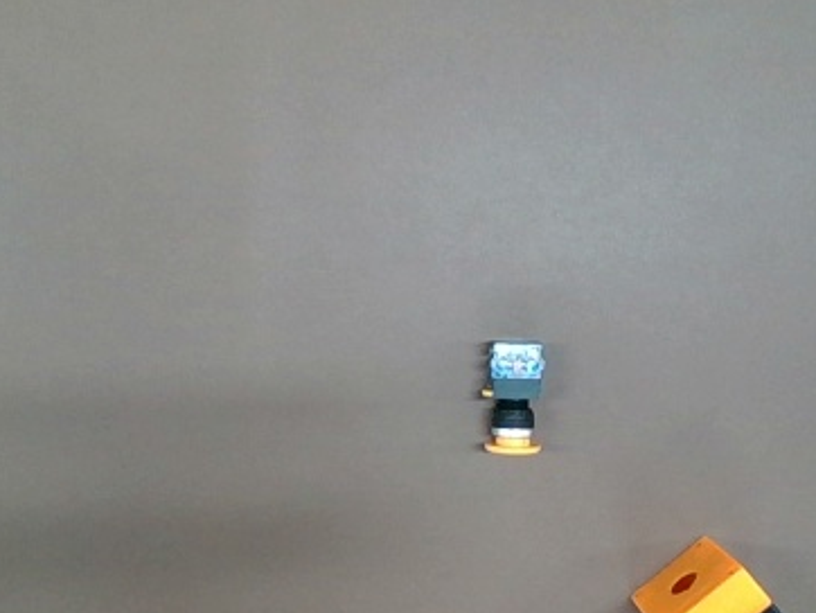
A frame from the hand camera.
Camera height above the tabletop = 61.1 centimeters
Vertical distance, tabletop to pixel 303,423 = 0.0 centimeters
